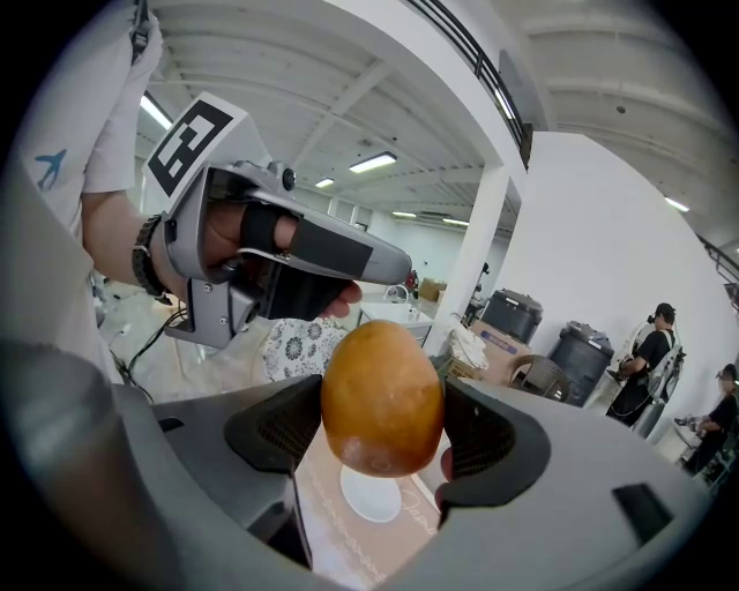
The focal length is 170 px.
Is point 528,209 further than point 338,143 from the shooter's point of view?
No

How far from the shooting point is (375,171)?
3.199m

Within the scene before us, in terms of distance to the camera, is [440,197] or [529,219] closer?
[529,219]

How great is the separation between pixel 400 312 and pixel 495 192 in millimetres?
1587

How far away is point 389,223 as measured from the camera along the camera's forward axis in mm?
6118

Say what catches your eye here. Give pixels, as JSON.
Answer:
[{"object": "small white plate", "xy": [370, 495]}, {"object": "pinkish table", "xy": [346, 544]}]

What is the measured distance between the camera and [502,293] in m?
1.524

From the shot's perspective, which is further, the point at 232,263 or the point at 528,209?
the point at 528,209

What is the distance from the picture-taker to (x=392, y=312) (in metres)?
1.700

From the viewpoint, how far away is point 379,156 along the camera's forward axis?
195.0cm

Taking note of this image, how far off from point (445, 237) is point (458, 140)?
4.064 metres

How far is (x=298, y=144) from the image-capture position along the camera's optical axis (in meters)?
2.449

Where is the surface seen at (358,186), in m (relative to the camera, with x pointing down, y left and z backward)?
(-2.974, 0.455, -4.358)

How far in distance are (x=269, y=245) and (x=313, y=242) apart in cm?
2.9

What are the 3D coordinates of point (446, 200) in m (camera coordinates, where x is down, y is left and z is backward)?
(-2.241, -1.699, -3.704)

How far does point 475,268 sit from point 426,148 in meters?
1.752

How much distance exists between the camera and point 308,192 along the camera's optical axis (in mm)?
4966

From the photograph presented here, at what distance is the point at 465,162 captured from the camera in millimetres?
1890
